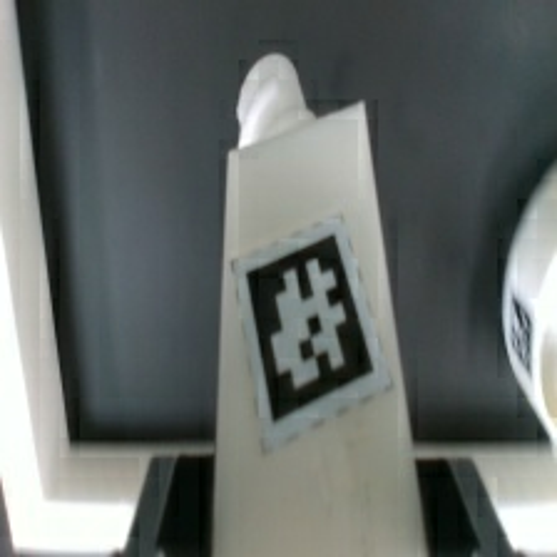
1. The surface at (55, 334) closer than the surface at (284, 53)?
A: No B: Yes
A
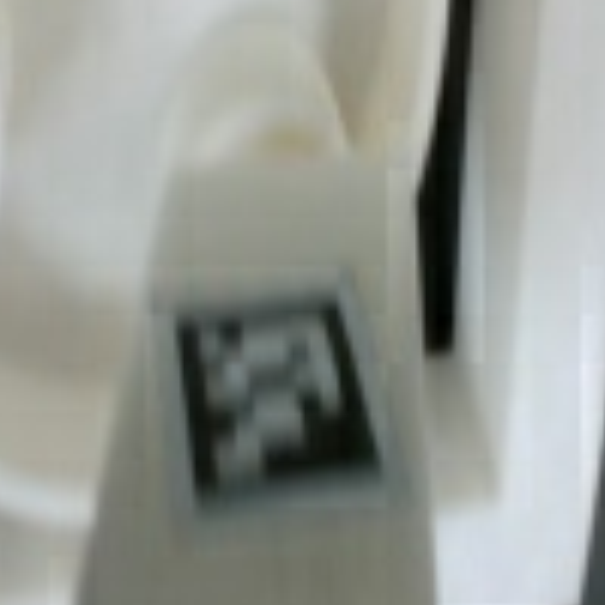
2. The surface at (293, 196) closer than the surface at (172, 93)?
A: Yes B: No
A
